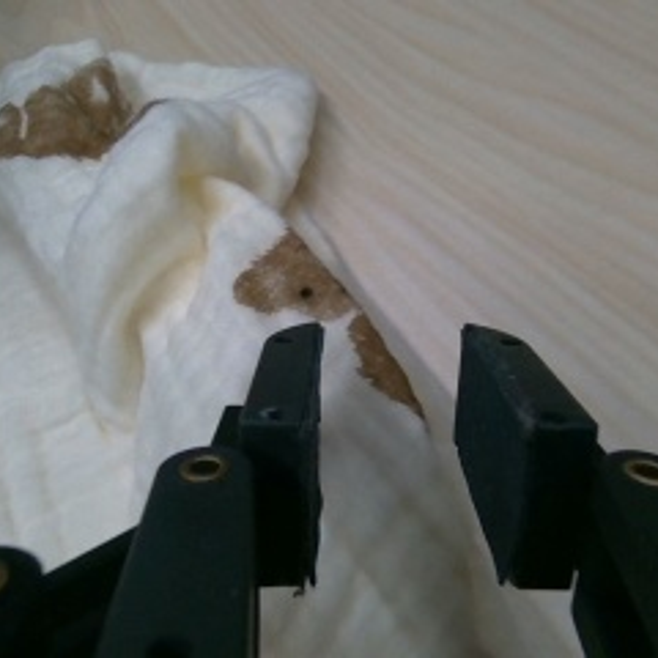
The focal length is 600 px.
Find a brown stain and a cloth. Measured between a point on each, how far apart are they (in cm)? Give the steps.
Brown stain: pixel (72, 122), depth ≈ 17.6 cm
Cloth: pixel (42, 322), depth ≈ 17.2 cm
Gap across the image ≈ 6.0 cm
Depth gap = 17.6 − 17.2 = 0.4 cm
Straight-line distance = √(gap across the image² + depth gap²) = √(6.0² + 0.4²) = 6.0 cm
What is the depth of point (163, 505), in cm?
6.2
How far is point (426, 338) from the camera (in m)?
0.155
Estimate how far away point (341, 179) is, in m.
0.189
